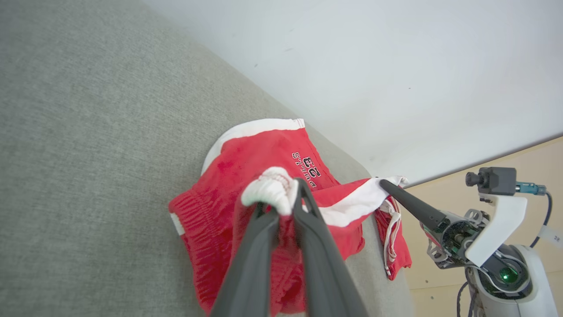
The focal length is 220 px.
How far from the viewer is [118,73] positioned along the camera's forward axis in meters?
0.17

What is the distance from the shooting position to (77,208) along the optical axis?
11.8 centimetres

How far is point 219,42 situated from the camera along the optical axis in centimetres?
50.7

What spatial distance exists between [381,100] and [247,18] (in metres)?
0.47

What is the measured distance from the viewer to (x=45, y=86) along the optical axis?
0.423 ft

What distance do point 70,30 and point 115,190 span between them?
0.13 meters

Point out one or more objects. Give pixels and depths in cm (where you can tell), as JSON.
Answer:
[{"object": "shorts", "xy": [264, 154]}, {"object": "pale wall", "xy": [396, 65], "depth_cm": 57.9}]

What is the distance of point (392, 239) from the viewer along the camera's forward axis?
43.0 centimetres

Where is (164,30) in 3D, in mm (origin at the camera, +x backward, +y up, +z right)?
(-235, 137, -128)

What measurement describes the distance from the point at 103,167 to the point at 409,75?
0.71 metres

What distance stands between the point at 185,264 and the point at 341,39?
55.3cm

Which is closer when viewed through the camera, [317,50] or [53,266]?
[53,266]

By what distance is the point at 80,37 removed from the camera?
0.16 meters

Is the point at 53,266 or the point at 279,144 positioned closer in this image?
the point at 53,266

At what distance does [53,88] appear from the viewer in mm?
132

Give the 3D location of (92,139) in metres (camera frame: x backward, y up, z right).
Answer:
(-0.137, 0.009, -0.122)

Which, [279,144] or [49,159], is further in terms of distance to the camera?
[279,144]

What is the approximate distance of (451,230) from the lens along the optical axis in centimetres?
23.7
